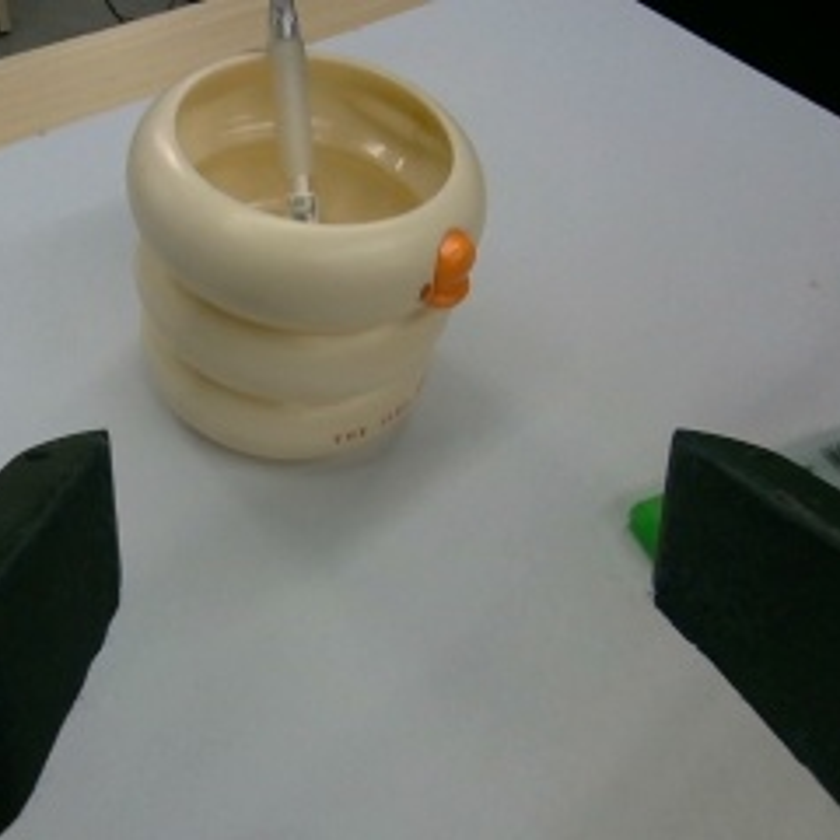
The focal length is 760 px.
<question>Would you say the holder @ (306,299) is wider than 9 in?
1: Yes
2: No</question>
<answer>2</answer>
